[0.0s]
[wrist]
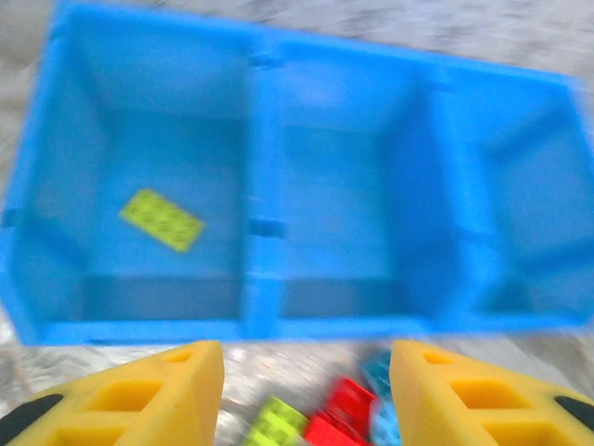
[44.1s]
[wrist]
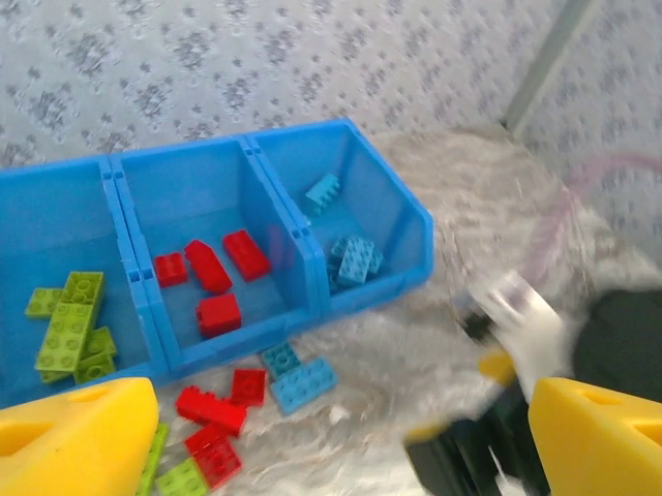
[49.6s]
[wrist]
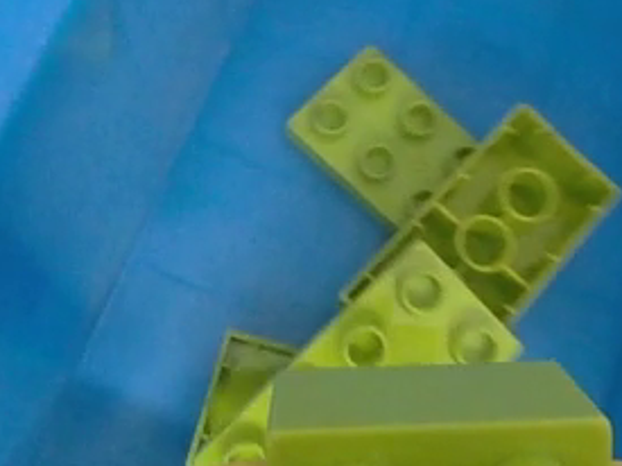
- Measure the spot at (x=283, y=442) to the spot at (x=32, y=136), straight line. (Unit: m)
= 0.071
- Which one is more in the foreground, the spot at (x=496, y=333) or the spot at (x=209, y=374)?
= spot at (x=496, y=333)
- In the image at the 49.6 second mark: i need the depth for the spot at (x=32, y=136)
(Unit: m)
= 0.131
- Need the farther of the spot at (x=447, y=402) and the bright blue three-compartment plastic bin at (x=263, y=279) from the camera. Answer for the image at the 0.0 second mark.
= bright blue three-compartment plastic bin at (x=263, y=279)
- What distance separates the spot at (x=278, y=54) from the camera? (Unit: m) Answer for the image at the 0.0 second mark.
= 0.286
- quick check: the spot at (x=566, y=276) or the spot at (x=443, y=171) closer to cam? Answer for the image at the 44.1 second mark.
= spot at (x=566, y=276)
